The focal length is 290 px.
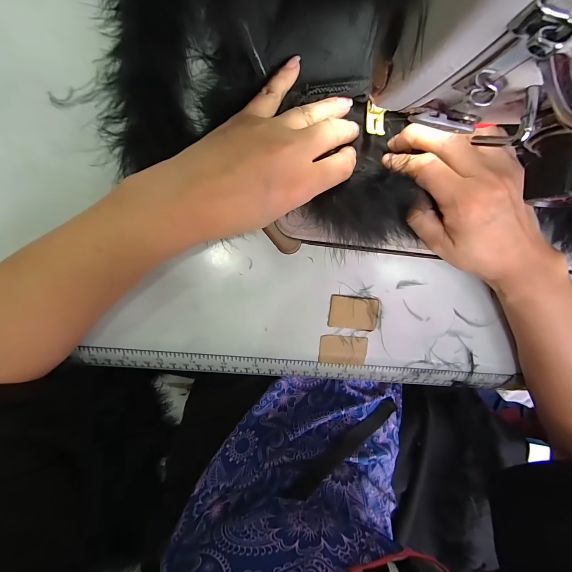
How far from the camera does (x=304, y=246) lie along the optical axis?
0.22m

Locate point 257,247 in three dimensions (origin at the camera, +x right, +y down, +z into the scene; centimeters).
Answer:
(-2.2, -2.9, 21.8)

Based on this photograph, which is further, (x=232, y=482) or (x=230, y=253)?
(x=232, y=482)

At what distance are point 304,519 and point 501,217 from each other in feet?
1.00

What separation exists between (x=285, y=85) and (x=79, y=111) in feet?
0.46

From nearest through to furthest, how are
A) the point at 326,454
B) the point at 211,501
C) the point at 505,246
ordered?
the point at 505,246
the point at 211,501
the point at 326,454

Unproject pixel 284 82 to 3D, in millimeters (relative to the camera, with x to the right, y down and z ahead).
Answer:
(-1, -131, 184)

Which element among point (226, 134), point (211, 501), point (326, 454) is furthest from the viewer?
point (326, 454)

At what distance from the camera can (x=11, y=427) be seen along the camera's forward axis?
168 mm

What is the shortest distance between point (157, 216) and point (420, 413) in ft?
2.00

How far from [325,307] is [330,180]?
98 millimetres

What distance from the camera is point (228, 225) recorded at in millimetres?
174

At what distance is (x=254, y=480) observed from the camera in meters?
0.38

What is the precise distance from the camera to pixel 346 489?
1.274 feet

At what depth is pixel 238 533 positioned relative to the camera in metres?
0.25

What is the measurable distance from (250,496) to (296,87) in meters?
0.43

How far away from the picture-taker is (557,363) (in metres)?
0.21

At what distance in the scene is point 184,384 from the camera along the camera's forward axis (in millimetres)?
532

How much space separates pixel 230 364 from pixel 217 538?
157 mm

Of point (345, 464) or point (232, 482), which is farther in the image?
point (345, 464)

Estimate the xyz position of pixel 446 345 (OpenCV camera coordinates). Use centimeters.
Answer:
(13.5, 5.0, 24.0)

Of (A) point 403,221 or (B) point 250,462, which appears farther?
(B) point 250,462

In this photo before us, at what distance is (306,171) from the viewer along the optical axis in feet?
0.55
